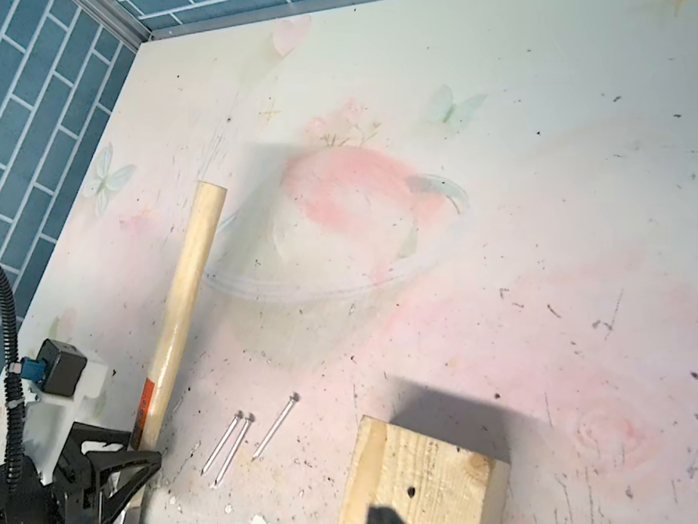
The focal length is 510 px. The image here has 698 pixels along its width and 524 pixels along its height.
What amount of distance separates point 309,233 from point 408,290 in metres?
0.106

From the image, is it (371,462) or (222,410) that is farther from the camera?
(222,410)

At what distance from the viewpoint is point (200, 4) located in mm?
664

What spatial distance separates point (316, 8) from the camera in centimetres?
57.7

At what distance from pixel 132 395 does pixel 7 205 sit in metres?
0.381

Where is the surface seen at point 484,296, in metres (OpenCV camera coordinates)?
(0.086, 0.021, 0.384)

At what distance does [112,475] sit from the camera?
1.256 feet

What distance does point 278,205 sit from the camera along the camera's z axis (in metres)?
0.493

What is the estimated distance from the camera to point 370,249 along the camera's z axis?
0.433 m

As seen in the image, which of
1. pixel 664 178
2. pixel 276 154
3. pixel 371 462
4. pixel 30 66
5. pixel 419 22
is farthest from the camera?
pixel 30 66

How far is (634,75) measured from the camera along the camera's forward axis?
38.9 cm

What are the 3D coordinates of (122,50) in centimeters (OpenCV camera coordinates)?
(-37.2, -32.8, 77.0)

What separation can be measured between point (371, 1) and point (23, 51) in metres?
0.497

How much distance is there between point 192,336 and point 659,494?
35.7cm

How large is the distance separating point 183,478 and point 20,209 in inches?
19.27

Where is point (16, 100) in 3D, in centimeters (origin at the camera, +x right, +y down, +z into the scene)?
(-48.1, -22.0, 64.3)

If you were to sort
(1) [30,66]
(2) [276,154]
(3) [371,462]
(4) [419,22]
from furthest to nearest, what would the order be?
(1) [30,66]
(2) [276,154]
(4) [419,22]
(3) [371,462]

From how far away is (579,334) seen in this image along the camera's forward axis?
352mm

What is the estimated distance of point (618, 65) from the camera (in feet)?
1.299

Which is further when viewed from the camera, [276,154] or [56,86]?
[56,86]

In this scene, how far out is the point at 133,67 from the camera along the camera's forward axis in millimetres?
724

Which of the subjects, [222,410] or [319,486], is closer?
[319,486]

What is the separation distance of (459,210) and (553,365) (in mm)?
118
